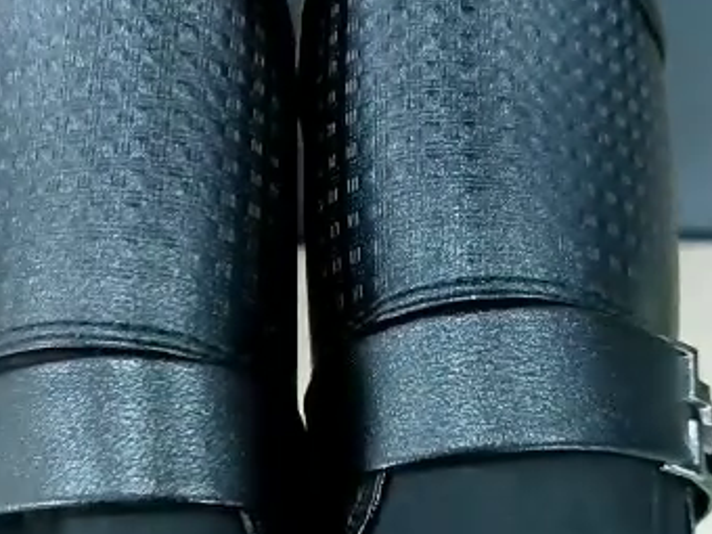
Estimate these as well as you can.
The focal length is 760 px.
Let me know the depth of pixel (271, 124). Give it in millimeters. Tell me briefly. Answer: About 125 mm from the camera.
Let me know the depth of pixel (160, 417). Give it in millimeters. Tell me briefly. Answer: About 99 mm from the camera.
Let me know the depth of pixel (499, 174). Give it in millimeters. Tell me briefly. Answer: About 113 mm from the camera.
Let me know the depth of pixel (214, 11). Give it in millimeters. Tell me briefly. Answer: About 119 mm from the camera.
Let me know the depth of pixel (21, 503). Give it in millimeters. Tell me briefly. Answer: About 94 mm from the camera.
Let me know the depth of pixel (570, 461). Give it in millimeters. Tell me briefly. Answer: About 101 mm from the camera.
